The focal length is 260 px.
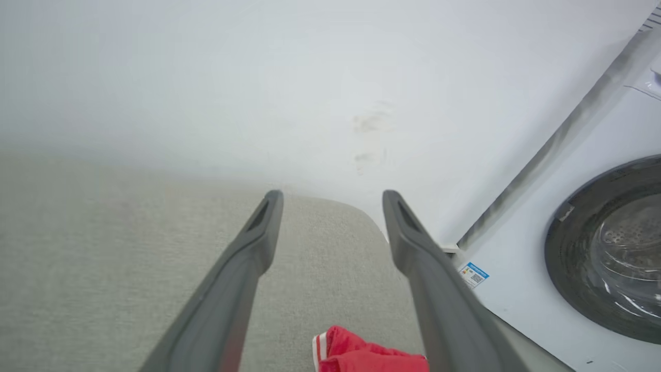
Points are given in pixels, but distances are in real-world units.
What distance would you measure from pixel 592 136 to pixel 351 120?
55.6 centimetres

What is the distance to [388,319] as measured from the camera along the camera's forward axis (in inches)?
12.71

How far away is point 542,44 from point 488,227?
493mm

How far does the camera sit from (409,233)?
0.280 feet

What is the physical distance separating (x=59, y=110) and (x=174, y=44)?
0.273 m

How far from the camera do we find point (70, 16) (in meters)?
0.385

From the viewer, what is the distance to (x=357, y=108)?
1.817 ft

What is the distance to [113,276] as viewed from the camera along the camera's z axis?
25.1 cm

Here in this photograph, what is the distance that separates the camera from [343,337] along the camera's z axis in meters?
0.246

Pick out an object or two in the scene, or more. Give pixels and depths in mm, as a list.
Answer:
- garment (361, 355): 227 mm
- white front-loading washing machine (603, 247): 590 mm

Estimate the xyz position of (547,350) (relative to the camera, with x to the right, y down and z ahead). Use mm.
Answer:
(686, 522, 757)

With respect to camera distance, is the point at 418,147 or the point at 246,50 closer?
the point at 246,50

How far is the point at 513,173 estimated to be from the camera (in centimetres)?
73.7

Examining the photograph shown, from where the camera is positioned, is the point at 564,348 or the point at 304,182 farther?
the point at 564,348

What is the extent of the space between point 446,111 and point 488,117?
11.9 cm

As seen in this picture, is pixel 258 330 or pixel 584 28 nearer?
pixel 258 330

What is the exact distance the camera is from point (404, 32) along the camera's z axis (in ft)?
1.565

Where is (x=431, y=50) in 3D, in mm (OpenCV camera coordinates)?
(205, -269, 503)
